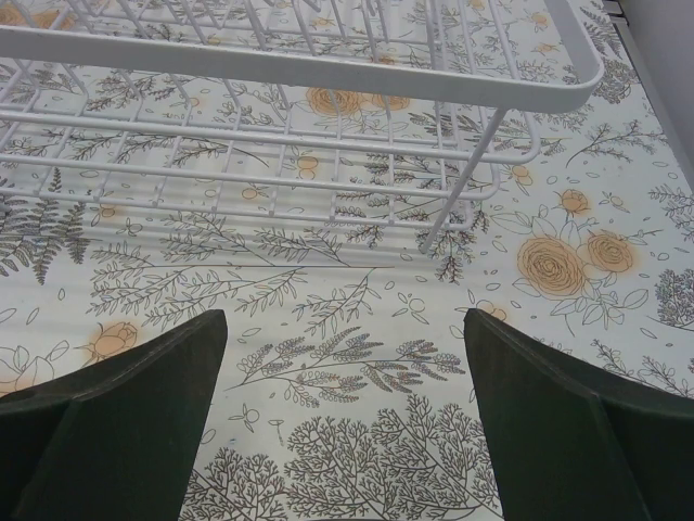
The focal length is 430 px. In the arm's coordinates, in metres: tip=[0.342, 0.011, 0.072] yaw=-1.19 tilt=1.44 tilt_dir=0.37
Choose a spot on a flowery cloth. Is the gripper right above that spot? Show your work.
Flowery cloth: at (358, 434)
Where the gripper would land: (333, 375)
Error right in the picture ≈ 0.011 m
Error up in the picture ≈ -0.026 m
Picture right, in the arm's axes = (cos(yaw), sin(yaw)) = (cos(-1.19), sin(-1.19)) = (0.372, -0.928)
Picture up, in the arm's axes = (-sin(yaw), cos(yaw)) = (0.928, 0.372)
Move = error right × picture right + error up × picture up = 0.011 × (0.372, -0.928) + (-0.026) × (0.928, 0.372) = (-0.020, -0.020) m
Target = tip + move = (0.342, 0.011) + (-0.020, -0.020) = (0.322, -0.009) m
Length of the move = √((-0.020)² + (-0.020)²) = 0.028 m
Lined up (within 0.02 m)? 0.028 ≥ 0.02, so no
